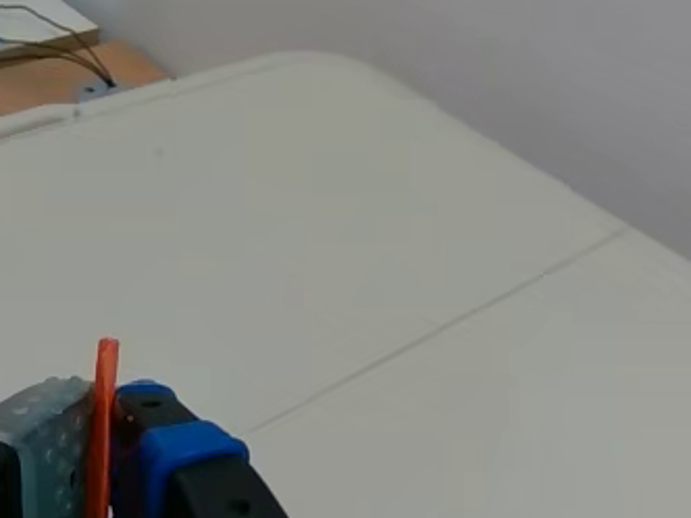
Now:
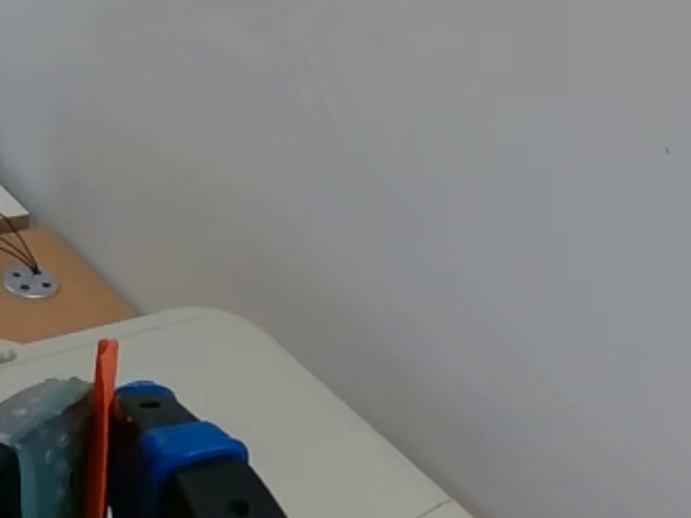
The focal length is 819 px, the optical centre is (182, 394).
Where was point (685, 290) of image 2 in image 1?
out of view
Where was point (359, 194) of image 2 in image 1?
out of view
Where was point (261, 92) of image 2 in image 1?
out of view
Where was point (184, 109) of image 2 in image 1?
out of view
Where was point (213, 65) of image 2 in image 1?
out of view
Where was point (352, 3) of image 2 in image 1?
out of view
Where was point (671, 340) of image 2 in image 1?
out of view
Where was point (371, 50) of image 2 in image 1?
out of view
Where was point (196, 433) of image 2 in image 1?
on the gripper
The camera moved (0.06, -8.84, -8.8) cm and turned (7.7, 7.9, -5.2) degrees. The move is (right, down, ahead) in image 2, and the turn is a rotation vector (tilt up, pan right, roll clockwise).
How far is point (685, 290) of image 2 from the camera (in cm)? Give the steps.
Match in image 1: out of view, so can't triangulate
Estimated depth ~ 56.7 cm
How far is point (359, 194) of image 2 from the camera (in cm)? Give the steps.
Match in image 1: out of view, so can't triangulate
Estimated depth ~ 75.2 cm
